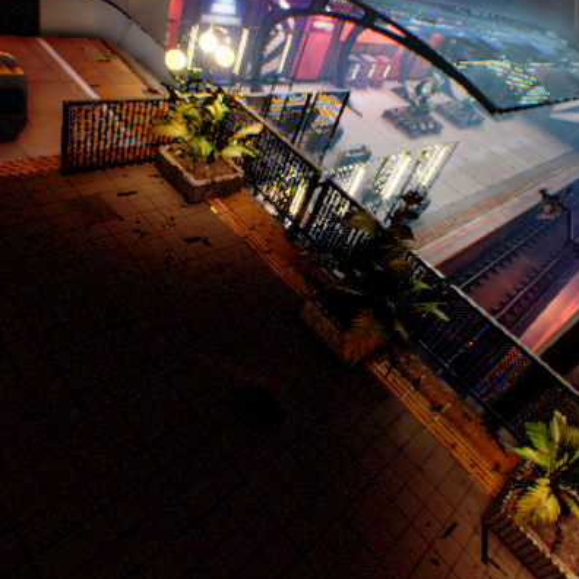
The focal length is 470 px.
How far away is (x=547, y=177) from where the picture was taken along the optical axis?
3241cm

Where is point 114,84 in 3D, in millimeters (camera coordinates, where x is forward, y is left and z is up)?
(9432, 3459, 4147)

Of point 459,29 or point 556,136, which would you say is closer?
point 459,29

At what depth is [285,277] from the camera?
23.5 ft

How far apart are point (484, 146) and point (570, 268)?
1125 centimetres

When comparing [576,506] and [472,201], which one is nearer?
[576,506]

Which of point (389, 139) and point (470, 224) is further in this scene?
point (389, 139)

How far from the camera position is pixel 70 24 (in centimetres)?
990

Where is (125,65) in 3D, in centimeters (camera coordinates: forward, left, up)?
(1009, 350, 487)

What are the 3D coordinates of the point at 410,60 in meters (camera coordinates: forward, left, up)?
(35.40, -9.65, 18.28)

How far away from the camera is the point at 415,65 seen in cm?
3616

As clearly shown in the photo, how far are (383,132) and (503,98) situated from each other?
16824mm

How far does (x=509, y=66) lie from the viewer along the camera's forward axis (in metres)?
21.5

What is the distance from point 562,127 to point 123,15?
138 ft

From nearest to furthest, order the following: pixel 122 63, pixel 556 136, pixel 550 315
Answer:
pixel 122 63, pixel 550 315, pixel 556 136

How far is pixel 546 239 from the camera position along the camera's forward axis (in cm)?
2820

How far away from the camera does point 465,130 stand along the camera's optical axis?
33.5m

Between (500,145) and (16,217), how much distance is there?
3530 centimetres

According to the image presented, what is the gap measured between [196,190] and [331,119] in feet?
71.2

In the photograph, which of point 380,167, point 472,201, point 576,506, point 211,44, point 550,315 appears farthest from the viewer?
point 472,201

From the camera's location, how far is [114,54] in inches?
406

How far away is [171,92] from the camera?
6.76 m

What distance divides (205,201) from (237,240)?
0.90 meters
